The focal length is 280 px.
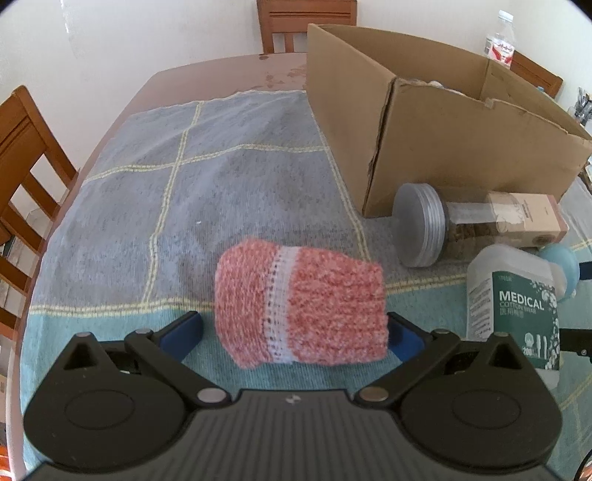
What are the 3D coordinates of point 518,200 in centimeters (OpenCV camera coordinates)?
(19.0, -4.1, 17.0)

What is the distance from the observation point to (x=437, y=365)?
0.233 feet

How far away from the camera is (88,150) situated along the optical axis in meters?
1.030

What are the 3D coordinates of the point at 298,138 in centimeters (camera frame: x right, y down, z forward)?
(0.5, -11.0, 25.7)

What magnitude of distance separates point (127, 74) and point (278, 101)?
993 mm

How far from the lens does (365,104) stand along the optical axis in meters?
0.149

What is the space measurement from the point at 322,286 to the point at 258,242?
0.142 feet

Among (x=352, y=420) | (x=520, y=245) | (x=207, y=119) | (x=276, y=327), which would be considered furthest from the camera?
(x=207, y=119)

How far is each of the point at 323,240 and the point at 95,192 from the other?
221 mm

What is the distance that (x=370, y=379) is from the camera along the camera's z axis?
0.130 metres

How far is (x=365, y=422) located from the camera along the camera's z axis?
49 mm

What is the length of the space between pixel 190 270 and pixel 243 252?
51 millimetres

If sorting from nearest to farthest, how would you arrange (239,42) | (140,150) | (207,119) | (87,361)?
(87,361) < (140,150) < (207,119) < (239,42)

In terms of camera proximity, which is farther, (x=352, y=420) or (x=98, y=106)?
(x=98, y=106)

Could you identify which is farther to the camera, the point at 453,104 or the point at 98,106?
the point at 98,106

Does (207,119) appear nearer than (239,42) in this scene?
Yes

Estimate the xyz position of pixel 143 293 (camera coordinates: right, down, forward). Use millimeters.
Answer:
(-95, 28, 156)

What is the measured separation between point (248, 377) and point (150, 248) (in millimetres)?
112

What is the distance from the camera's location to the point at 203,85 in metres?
0.376

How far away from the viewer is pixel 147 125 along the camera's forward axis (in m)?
0.293

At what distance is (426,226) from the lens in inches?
5.47

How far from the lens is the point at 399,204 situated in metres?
0.172

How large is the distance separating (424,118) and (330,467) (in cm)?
15.7
